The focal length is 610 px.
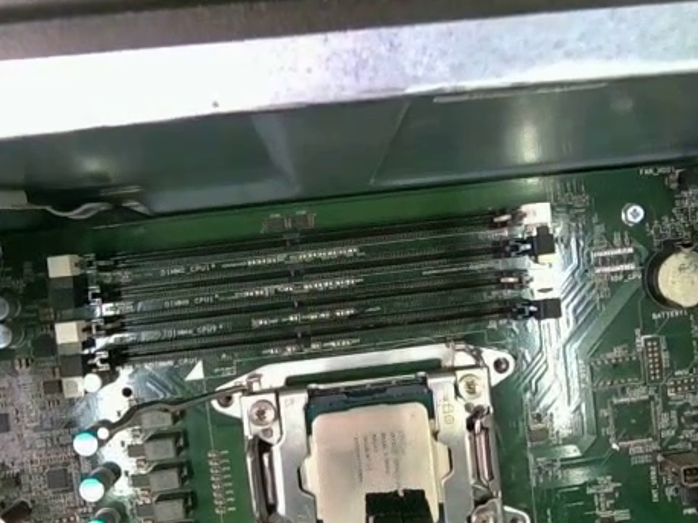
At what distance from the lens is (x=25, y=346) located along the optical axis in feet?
0.655

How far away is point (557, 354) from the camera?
20.7 centimetres

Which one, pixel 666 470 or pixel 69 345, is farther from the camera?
pixel 666 470

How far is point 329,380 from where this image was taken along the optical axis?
0.201 meters

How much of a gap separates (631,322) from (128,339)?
0.562 feet

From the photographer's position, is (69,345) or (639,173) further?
(639,173)

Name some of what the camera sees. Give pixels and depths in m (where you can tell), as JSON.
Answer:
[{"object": "thin wire lever", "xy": [166, 403]}, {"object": "coin battery", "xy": [677, 278], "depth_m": 0.203}, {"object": "cpu cover", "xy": [474, 447], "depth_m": 0.200}]

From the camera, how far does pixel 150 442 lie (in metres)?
0.195

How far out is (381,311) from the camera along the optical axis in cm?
20.3

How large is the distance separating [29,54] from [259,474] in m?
0.169

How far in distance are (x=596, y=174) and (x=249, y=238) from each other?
0.396 ft

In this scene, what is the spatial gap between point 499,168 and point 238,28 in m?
0.144

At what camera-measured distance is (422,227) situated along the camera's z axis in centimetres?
20.4

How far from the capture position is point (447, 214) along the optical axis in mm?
204

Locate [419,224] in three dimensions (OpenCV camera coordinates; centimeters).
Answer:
(2.4, -1.2, 20.4)

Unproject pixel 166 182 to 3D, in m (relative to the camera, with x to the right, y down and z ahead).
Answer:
(-0.048, -0.021, 0.161)

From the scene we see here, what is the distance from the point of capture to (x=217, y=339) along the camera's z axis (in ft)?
0.662
